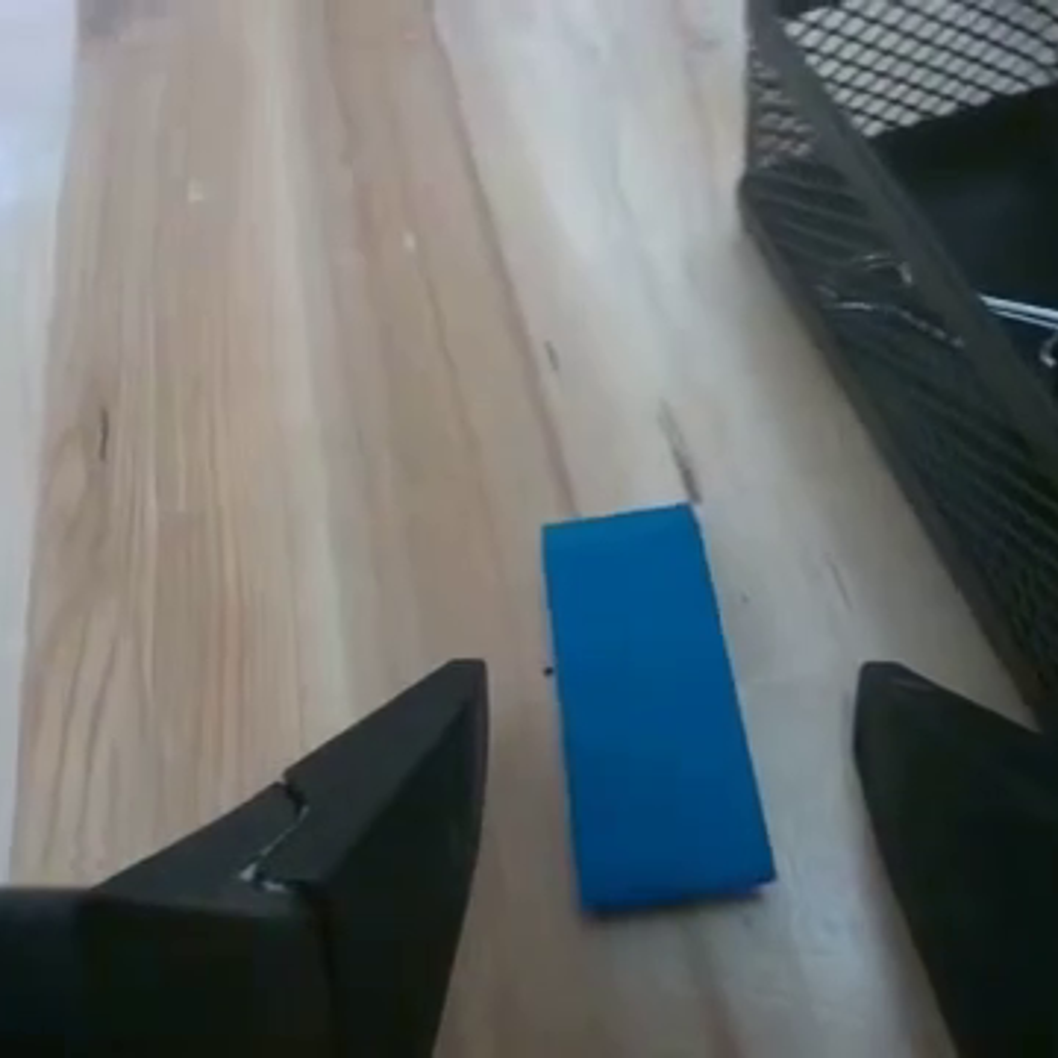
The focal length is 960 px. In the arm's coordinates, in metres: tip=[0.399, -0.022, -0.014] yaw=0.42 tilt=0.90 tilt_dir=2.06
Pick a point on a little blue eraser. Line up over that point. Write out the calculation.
Little blue eraser: pixel (648, 703)
Spot straight below the gripper: (675, 695)
Error right in the picture: about -0.004 m
Error up in the picture: about -0.001 m
Picture right, in the arm's axes = (cos(yaw), sin(yaw)) = (cos(0.42), sin(0.42)) = (0.913, 0.408)
Picture up, in the arm's axes = (-sin(yaw), cos(yaw)) = (-0.408, 0.913)
Move = error right * picture right + error up * picture up = -0.004 * (0.913, 0.408) + (-0.001) * (-0.408, 0.913) = (-0.003, -0.003) m
Target = tip + move = (0.399, -0.022) + (-0.003, -0.003) = (0.396, -0.025) m
Length of the move = sqrt((-0.003)^2 + (-0.003)^2) = 0.004 m
Lined up before the move (within 0.02 m)? 0.004 < 0.02, so yes
